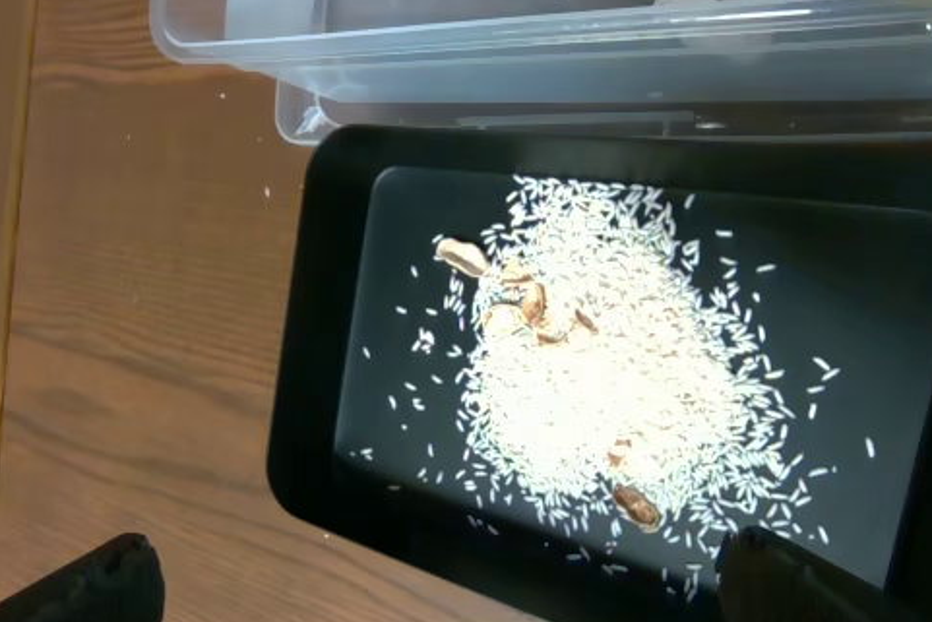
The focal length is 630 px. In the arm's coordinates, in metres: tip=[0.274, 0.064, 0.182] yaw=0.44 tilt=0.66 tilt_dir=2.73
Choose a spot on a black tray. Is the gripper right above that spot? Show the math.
Black tray: at (909, 233)
Where the gripper would land: (637, 431)
Offset right in the image ≈ 0.094 m
Offset up in the image ≈ 0.076 m
Image right, in the arm's axes = (cos(yaw), sin(yaw)) = (cos(0.44), sin(0.44)) = (0.905, 0.426)
Image up, in the arm's axes = (-sin(yaw), cos(yaw)) = (-0.426, 0.905)
Move = offset right × image right + offset up × image up = 0.094 × (0.905, 0.426) + 0.076 × (-0.426, 0.905) = (0.053, 0.109) m
New position = tip + move = (0.274, 0.064) + (0.053, 0.109) = (0.327, 0.173) m
Length of the move = √(0.053² + 0.109²) = 0.121 m
Lined up (within 0.02 m)? 0.121 ≥ 0.02, so no
